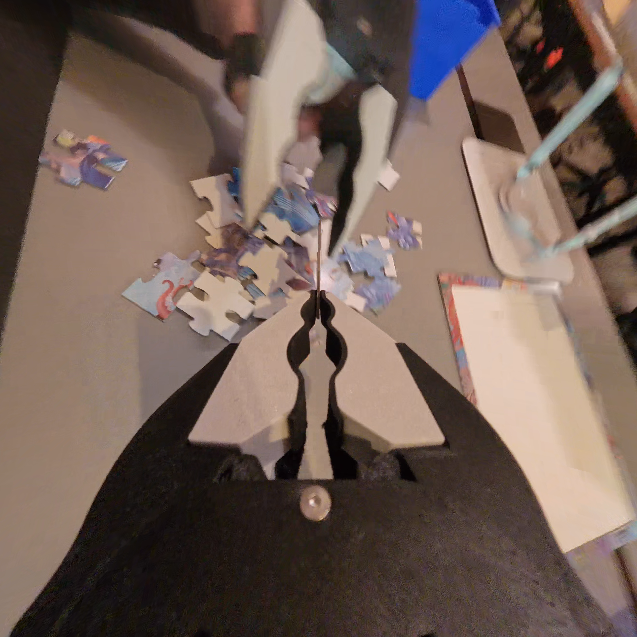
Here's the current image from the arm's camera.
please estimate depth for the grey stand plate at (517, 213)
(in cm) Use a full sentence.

The grey stand plate at (517, 213) has a depth from the camera of 37.5 cm.

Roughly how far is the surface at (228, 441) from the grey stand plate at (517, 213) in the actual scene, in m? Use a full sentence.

The real-world distance between the surface at (228, 441) and the grey stand plate at (517, 213) is approximately 0.467 m.

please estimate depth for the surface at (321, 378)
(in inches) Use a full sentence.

From where the picture was taken, the surface at (321, 378) is about 8.8 in away.

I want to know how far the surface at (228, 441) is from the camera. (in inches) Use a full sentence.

In camera coordinates, the surface at (228, 441) has a depth of 2.5 in.

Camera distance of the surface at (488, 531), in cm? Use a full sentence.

The distance from the camera to the surface at (488, 531) is 4.6 cm.

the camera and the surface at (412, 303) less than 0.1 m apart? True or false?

false

